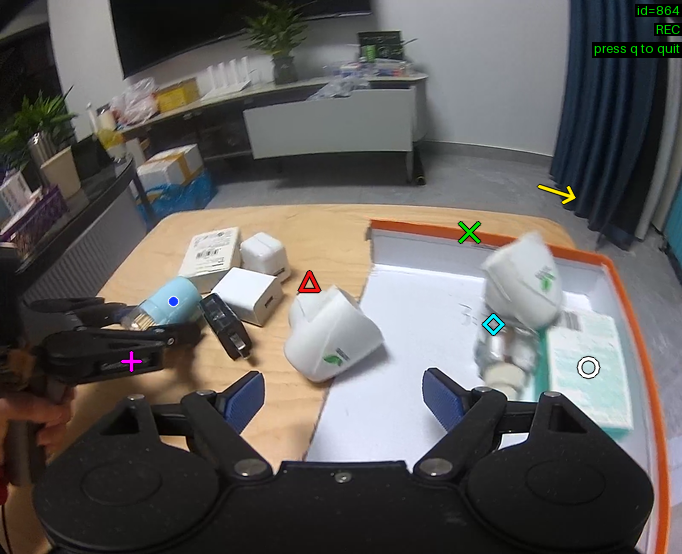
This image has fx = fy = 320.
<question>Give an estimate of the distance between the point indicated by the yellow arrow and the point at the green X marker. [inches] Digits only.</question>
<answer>47.4</answer>
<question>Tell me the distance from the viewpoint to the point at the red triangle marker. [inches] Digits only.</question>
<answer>11.7</answer>
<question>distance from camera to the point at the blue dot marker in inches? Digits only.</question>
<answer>9.2</answer>
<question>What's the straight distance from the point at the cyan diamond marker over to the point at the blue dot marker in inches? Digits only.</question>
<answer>9.8</answer>
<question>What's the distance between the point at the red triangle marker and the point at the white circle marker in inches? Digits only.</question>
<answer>9.7</answer>
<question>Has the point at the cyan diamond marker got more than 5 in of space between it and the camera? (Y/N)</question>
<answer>Y.</answer>
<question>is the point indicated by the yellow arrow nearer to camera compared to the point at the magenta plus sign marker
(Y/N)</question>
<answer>N.</answer>
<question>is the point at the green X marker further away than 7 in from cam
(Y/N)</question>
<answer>Y.</answer>
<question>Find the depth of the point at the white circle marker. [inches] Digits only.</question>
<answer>6.5</answer>
